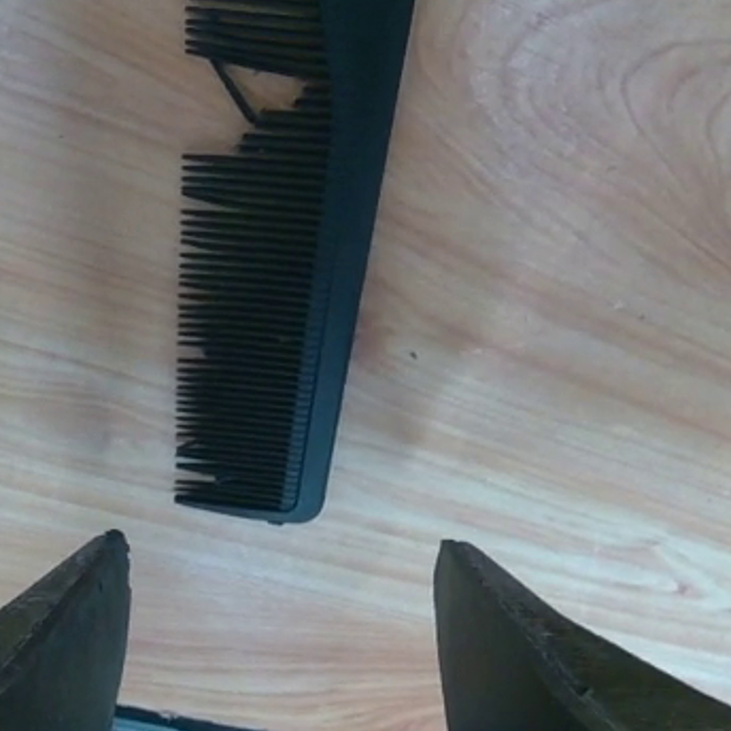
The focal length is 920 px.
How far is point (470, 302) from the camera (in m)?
0.143
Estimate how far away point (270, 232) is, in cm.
13.4
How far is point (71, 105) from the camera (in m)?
0.121
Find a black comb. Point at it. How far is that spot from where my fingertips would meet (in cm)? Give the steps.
Where the fingertips would meet: at (279, 560), depth ≈ 14.9 cm
Black comb: at (300, 3), depth ≈ 11.3 cm
Forward = object depth − fingertip depth = 11.3 − 14.9 = -3.6 cm
Right of the fingertips ≈ 0.3 cm
Down from the fingertips ≈ -7.3 cm
Total distance = √(forward² + right² + down²) = √((-3.6)² + 0.3² + (-7.3)²) = 8.1 cm
